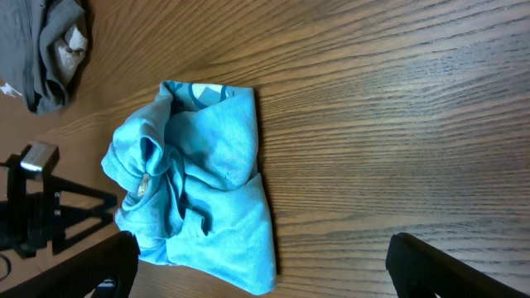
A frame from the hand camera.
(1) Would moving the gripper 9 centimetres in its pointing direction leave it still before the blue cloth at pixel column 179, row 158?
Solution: yes
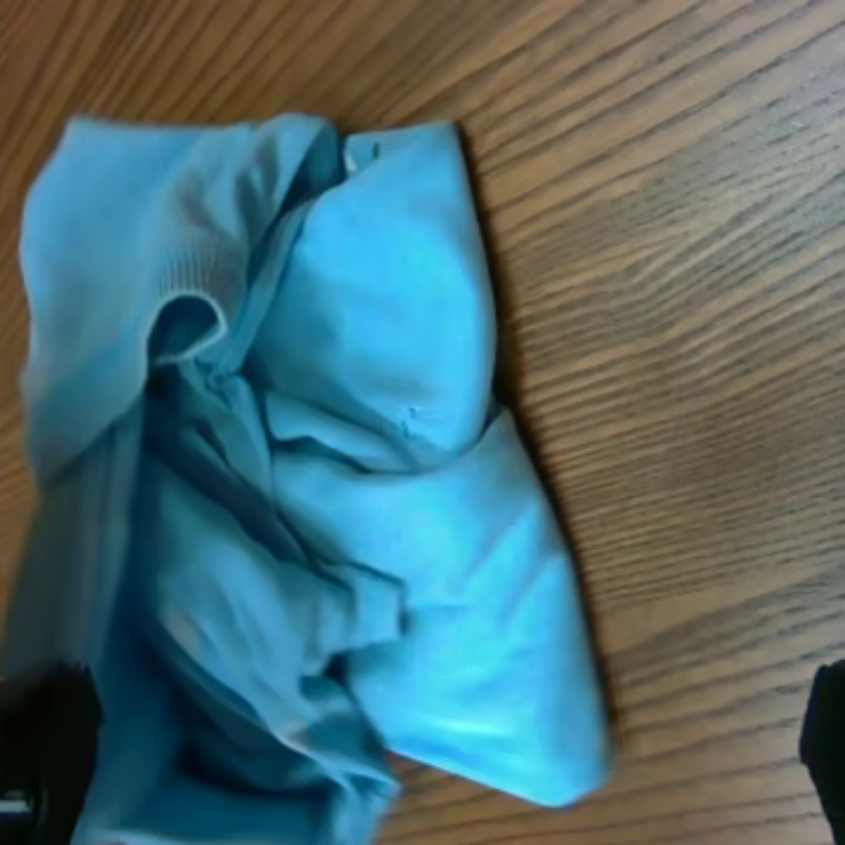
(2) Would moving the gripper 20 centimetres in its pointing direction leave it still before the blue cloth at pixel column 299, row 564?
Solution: no
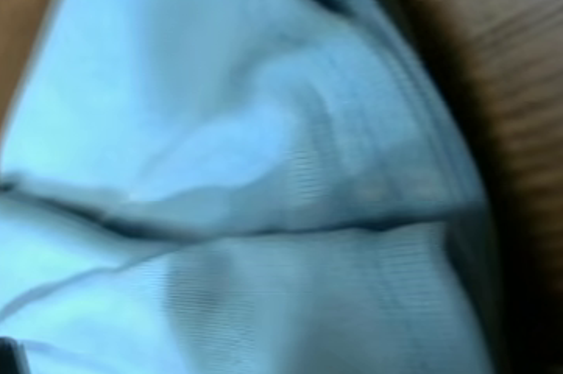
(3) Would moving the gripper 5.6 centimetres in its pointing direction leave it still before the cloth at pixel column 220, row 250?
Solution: no
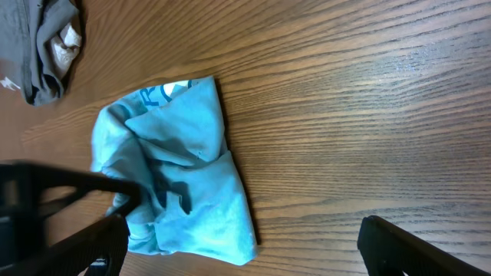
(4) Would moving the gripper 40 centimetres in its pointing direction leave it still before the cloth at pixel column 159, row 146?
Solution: no
